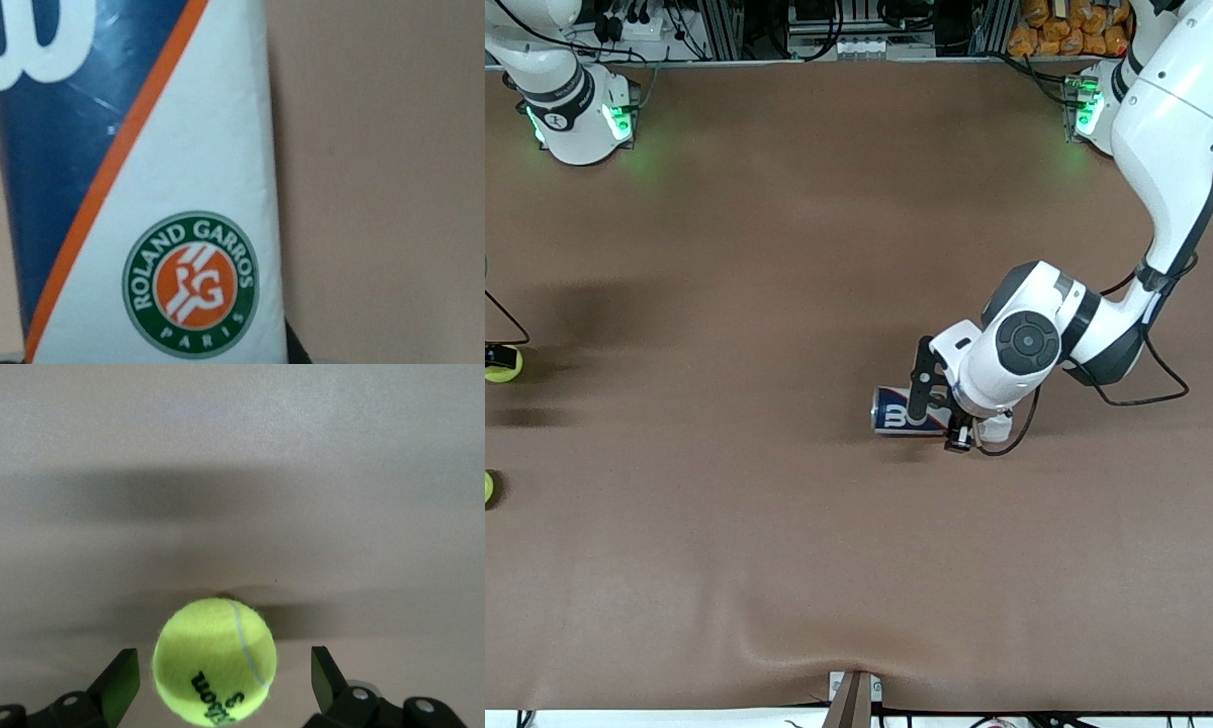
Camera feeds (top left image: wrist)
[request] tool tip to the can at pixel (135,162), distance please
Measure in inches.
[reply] That's about 3.8 in.
